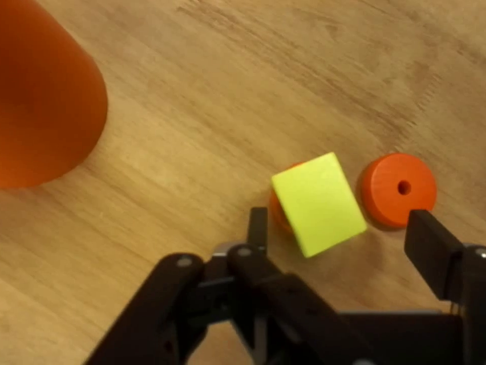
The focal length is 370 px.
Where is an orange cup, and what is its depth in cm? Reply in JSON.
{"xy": [26, 103], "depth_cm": 12.0}
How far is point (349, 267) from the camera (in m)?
0.18
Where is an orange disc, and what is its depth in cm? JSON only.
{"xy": [400, 185], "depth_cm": 18.7}
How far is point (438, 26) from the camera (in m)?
0.21
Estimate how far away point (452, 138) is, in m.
0.20
